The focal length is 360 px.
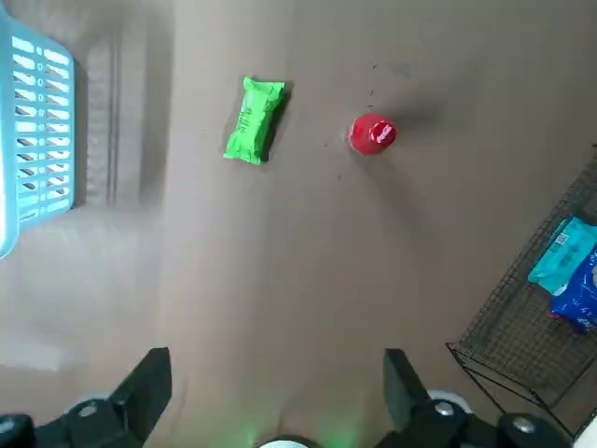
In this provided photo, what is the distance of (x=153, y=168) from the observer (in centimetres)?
57.4

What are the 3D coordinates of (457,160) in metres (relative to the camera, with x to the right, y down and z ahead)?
(0.245, -0.102, 0.559)

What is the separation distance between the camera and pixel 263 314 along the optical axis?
625 millimetres

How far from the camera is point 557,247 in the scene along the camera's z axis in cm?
55.2

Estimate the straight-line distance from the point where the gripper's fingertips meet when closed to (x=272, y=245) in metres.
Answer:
0.44

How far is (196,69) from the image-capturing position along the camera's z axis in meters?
0.54

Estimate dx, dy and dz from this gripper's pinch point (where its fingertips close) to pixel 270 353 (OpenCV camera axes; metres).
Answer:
(-0.044, 0.173, 0.486)

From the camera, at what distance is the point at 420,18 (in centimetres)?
51.6

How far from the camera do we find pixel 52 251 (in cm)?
61.0

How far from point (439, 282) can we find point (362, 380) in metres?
0.23

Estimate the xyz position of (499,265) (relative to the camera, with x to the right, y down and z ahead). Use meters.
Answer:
(0.331, 0.066, 0.595)

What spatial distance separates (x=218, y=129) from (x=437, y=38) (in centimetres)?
35.1

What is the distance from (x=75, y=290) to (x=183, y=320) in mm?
195

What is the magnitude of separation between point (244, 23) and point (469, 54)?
33.2 centimetres

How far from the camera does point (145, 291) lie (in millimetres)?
622

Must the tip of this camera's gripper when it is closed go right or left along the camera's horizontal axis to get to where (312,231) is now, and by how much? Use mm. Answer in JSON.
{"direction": "right", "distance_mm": 30}

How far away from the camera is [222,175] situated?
22.60 inches

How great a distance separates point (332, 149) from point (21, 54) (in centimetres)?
40.9

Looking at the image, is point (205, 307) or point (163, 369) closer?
point (163, 369)

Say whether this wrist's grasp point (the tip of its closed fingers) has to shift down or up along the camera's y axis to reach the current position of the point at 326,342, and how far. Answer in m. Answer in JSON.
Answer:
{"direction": "down", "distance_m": 0.150}

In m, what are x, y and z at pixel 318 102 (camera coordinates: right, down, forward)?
(0.028, -0.187, 0.546)

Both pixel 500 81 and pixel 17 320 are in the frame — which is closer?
pixel 500 81

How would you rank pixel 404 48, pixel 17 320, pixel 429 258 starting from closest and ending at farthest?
pixel 404 48 < pixel 429 258 < pixel 17 320

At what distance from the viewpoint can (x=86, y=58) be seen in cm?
54.0

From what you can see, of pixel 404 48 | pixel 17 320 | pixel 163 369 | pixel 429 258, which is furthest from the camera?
pixel 17 320

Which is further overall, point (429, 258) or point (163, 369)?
point (429, 258)

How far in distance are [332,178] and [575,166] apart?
1.235ft
